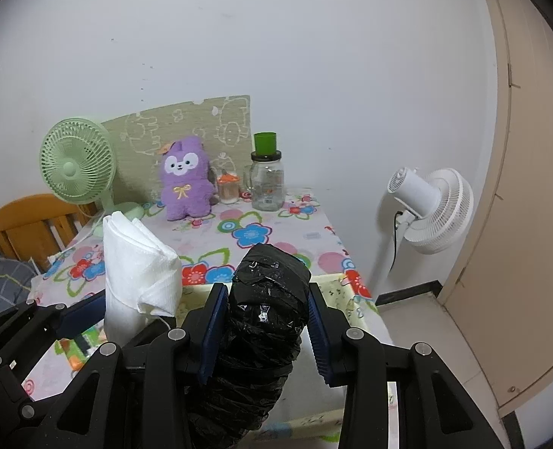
Tell me the distance between the camera and the point at (x=358, y=289).
a. 35.5 centimetres
b. 63.6 centimetres
c. 19.8 centimetres
=> a. 35.5 centimetres
Estimate the camera's range to the point at (x=243, y=169).
a. 67.3 centimetres
b. 147.5 centimetres
=> a. 67.3 centimetres
Determine whether the point at (x=172, y=176) is located at a distance greater than 22 centimetres from the camera.
a. Yes
b. No
=> a. Yes
Which is nearer in depth, the point at (x=336, y=353) or the point at (x=238, y=112)?
a. the point at (x=336, y=353)
b. the point at (x=238, y=112)
=> a. the point at (x=336, y=353)
Does the camera see the point at (x=263, y=149) at a greater distance than the point at (x=171, y=363)?
a. Yes
b. No
=> a. Yes
Could you tell me how far apart the point at (x=243, y=169) and the point at (x=171, y=363) really are?
a. 20.6 centimetres
b. 65.1 centimetres
c. 30.3 centimetres
d. 44.4 centimetres
=> b. 65.1 centimetres
